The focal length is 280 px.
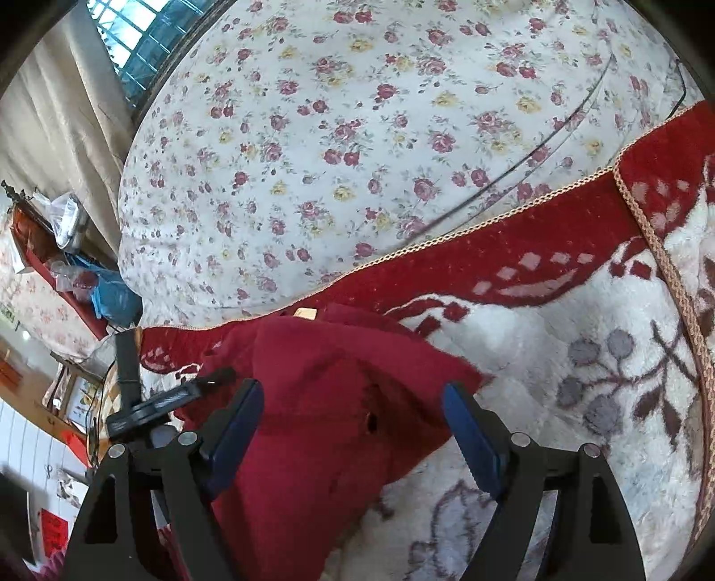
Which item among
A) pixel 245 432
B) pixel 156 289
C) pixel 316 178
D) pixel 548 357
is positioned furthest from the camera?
pixel 156 289

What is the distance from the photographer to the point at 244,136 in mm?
344

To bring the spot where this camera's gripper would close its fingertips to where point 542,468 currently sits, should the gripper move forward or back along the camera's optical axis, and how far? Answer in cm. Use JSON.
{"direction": "back", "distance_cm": 7.4}

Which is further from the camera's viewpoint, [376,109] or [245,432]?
[376,109]

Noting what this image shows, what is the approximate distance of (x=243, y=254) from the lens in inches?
17.33

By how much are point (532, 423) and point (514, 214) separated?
230 mm

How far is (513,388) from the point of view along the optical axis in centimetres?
16.0

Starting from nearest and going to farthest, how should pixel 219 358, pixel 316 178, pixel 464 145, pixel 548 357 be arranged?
pixel 548 357 < pixel 464 145 < pixel 316 178 < pixel 219 358

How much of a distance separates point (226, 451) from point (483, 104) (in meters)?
0.36

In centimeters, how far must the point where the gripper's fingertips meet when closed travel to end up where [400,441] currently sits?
7.5

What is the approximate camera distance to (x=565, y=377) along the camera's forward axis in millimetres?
139

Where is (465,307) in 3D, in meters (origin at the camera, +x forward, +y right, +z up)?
(0.231, 0.101, 0.001)

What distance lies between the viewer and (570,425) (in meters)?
0.12

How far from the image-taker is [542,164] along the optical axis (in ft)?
0.72

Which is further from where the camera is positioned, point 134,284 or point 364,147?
point 134,284

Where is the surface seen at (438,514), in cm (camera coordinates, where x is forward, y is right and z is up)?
(13.0, 5.4, -12.8)

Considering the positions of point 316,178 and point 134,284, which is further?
point 134,284

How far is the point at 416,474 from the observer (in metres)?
0.16

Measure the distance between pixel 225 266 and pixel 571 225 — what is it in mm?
535

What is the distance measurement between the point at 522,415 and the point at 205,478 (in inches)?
6.91

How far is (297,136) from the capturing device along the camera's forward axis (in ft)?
1.06

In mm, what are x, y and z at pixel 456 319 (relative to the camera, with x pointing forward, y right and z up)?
(227, 90, -9)

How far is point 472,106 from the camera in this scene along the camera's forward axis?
22.6cm

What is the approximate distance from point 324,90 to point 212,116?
0.687ft

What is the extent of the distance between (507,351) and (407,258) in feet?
0.61

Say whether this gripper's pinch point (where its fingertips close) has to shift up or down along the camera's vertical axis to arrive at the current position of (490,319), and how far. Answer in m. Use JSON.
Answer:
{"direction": "up", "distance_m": 0.028}

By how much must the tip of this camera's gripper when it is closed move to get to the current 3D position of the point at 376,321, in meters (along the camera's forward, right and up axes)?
(0.136, 0.022, 0.024)
